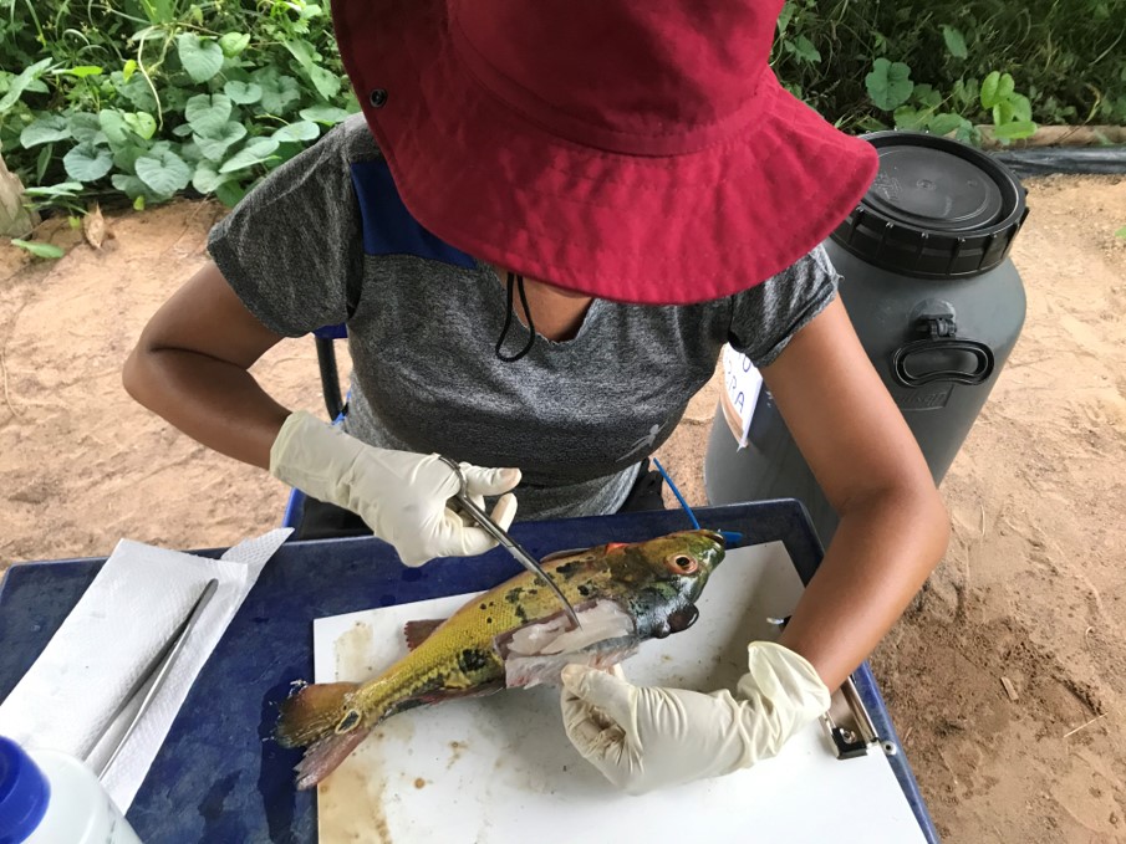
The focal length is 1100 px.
Distance, the clipboard clip at pixel [847, 719] to the white latex glove at pixel [688, 721] in cm? Format: JSON

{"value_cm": 12.2}

Guess how far the clipboard clip at pixel [847, 719] is from the lens. Use cm. Format: JSON

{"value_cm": 76.6}

How far does the camera sit from the white latex glove at pixel [688, 721] in cm? Format: JSON

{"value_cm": 72.7}

distance the surface at [681, 661] and the tweezers at pixel [159, 668]
Use cm. Format: JSON

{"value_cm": 36.2}

which of the surface at [631, 64] and the tweezers at pixel [159, 668] does the camera see from farther away
Format: JSON

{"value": "tweezers at pixel [159, 668]"}

Say whether the surface at [681, 661] is located less than 38 centimeters from the camera that shot this. Format: JSON

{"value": false}

Compute the depth of the surface at [402, 354] in camera coordinates. Use cm. Format: JSON

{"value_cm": 83.8}

Guess how far the surface at [378, 305] is from the lens. Use cm. Format: JSON

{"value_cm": 81.4}

